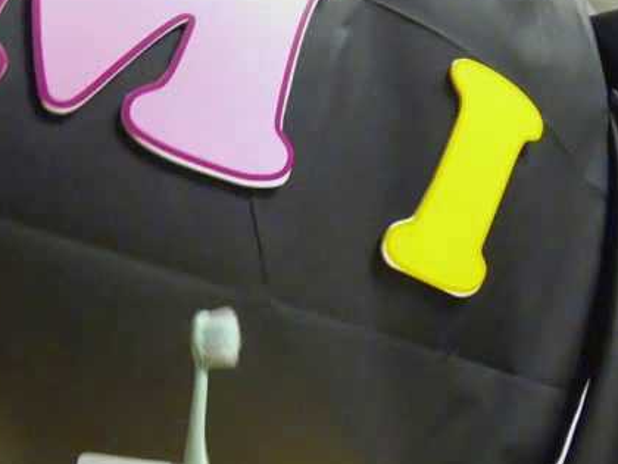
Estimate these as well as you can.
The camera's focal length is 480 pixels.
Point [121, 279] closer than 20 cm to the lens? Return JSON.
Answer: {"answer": false}
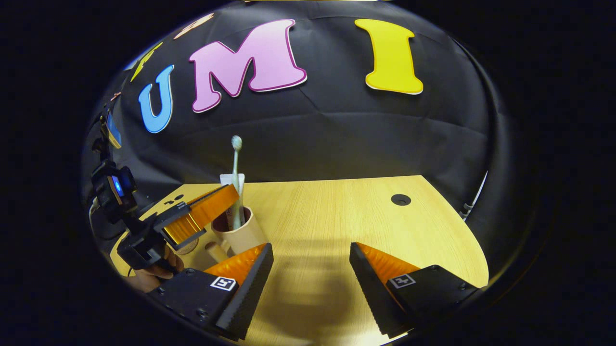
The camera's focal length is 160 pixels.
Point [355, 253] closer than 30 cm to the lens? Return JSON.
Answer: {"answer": true}
